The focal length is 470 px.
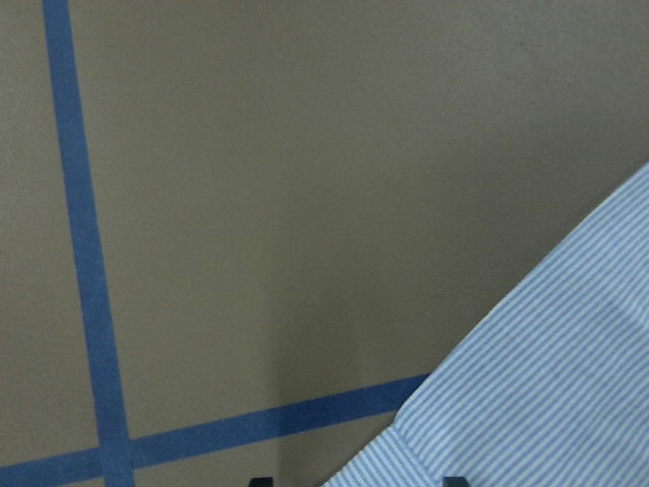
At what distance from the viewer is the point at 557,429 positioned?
6.30 inches

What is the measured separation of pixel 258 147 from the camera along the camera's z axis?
183 millimetres

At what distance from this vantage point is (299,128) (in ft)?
0.606

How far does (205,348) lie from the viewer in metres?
0.169

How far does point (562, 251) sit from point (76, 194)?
0.606 ft

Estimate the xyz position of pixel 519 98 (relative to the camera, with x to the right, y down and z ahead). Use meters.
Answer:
(0.079, -0.060, 0.191)

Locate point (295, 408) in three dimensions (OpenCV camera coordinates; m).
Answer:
(-0.010, 0.057, 0.167)

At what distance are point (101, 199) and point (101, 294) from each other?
36 mm

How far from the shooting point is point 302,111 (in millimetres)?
186

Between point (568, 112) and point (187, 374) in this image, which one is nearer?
point (187, 374)

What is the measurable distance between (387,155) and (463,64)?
2.00 inches

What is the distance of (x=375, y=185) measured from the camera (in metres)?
0.182

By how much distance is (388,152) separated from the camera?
0.184m

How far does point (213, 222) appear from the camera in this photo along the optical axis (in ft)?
0.581

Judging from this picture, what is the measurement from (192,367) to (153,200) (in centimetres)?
6.4

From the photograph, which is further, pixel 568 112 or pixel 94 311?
pixel 568 112

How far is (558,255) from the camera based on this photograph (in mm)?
179

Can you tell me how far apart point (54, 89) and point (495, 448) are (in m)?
0.210

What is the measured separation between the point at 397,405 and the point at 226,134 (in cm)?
12.0

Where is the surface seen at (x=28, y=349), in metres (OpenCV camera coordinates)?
(-0.105, 0.037, 0.167)

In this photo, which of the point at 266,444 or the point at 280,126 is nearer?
the point at 266,444
